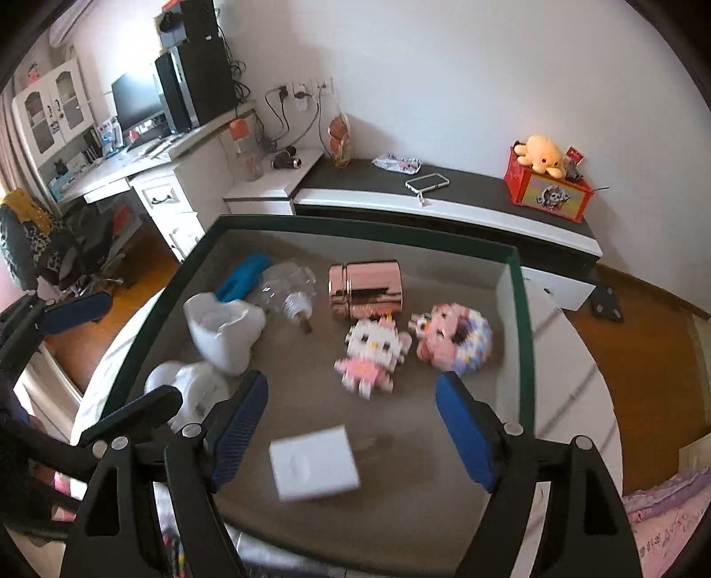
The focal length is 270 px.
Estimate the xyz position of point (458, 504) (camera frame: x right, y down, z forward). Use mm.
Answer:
(71, 130, 133)

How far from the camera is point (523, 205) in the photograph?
2.677ft

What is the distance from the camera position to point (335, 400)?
0.186m

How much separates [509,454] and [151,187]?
3.670 ft

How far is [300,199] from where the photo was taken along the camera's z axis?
35.65 inches

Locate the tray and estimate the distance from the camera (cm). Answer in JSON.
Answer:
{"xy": [356, 229], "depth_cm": 22.3}

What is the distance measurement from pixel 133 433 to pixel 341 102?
3.846 feet

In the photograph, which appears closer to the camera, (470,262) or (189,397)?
(189,397)

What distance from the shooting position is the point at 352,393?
0.617ft

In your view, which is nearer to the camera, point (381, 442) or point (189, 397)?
point (189, 397)

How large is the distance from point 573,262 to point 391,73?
98.6 centimetres

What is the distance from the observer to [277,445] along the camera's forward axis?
14.9 cm

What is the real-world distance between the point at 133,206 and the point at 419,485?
2.527 metres

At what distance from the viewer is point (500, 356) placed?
0.614 ft

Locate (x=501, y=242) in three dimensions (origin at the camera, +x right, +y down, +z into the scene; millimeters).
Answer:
(518, -213, 814)

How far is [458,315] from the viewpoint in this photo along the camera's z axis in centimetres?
19.1

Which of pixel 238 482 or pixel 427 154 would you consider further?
pixel 427 154

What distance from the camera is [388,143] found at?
0.983 metres
